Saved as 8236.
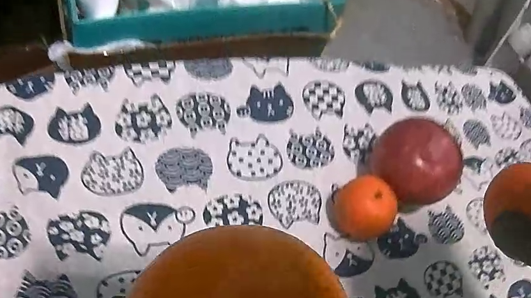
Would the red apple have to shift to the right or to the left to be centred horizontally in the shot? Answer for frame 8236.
Left

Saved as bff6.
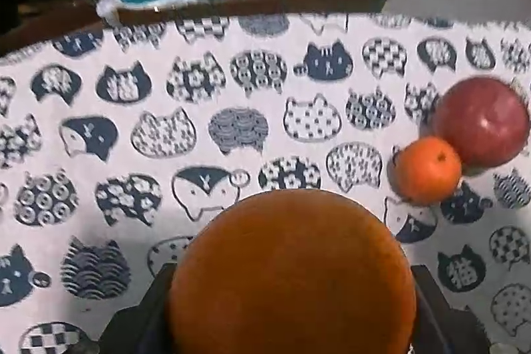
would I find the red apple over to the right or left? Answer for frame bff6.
Right

